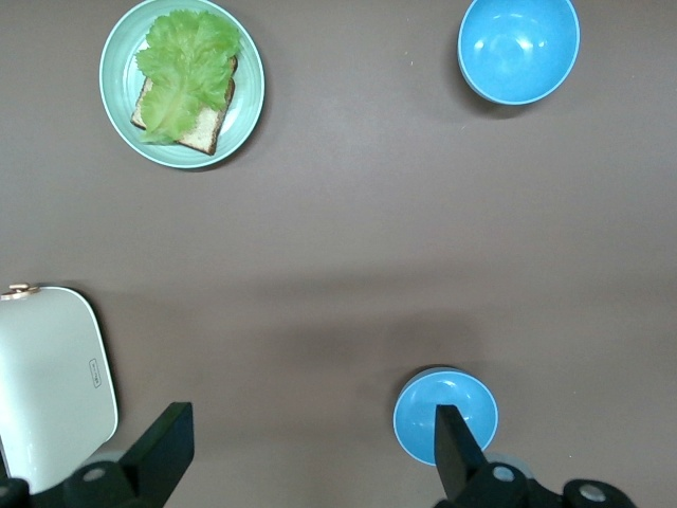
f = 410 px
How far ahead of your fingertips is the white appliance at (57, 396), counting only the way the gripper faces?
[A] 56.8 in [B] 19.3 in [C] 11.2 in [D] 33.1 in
C
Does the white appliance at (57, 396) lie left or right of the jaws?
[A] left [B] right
A
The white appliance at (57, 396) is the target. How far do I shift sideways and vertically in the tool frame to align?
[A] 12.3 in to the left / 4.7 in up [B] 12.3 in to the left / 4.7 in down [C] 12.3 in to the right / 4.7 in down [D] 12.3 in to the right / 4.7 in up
B
